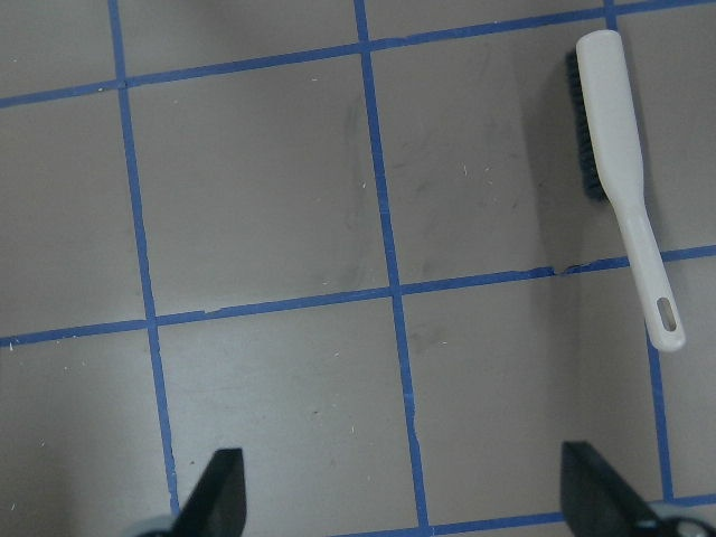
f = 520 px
is the camera less than 0.32 m away from the spot at pixel [594, 432]
Yes or no?

No.

dist the spot at pixel [477, 320] to the spot at pixel [376, 86]?

0.246 m.

The spot at pixel [262, 458] is how far from the spot at pixel [594, 432]?

0.326 m.

Straight-line distance, the spot at pixel [228, 94] to the spot at pixel [173, 274]?

0.185 m.

Report the depth value at the spot at pixel [647, 195].

0.494 m.

What's the range from the camera to the spot at pixel [376, 86]?

0.502 m.

Is the camera more than 0.4 m away from the spot at pixel [173, 274]? Yes or no?

Yes.

Could you estimate how far the spot at pixel [477, 320] is from the camera?

0.504 m.

